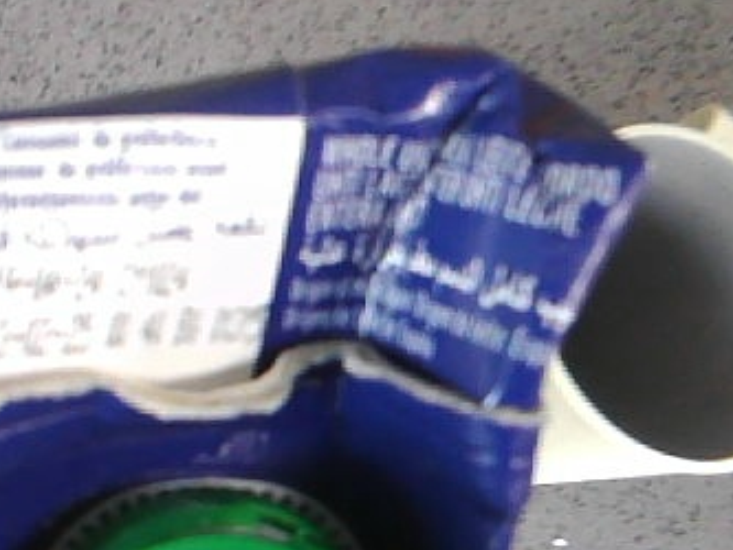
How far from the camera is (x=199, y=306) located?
79 mm

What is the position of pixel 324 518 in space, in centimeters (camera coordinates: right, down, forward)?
(-0.3, 1.9, 8.5)

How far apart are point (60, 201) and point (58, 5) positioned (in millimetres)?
283

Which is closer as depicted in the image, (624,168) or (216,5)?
(624,168)

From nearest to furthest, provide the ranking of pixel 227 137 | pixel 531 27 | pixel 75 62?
pixel 227 137 → pixel 75 62 → pixel 531 27

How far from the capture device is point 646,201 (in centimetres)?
29.4

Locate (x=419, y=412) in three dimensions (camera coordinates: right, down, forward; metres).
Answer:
(0.004, 0.011, 0.083)

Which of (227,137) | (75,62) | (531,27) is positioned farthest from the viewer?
(531,27)

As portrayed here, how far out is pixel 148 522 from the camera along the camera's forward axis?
0.076 meters

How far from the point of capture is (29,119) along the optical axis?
0.224ft

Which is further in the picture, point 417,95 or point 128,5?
point 128,5

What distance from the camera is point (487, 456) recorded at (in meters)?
0.082

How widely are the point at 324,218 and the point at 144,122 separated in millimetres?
16

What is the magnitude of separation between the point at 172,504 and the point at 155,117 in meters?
0.029

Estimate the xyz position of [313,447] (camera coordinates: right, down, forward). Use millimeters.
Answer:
(-4, 14, 87)

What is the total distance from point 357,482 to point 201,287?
0.90 inches

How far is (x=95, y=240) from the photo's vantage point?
73mm

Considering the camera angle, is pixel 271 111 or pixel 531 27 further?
pixel 531 27

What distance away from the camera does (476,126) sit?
0.260 feet

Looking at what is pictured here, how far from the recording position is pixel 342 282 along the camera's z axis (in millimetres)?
84

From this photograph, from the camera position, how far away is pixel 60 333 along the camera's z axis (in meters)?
0.074
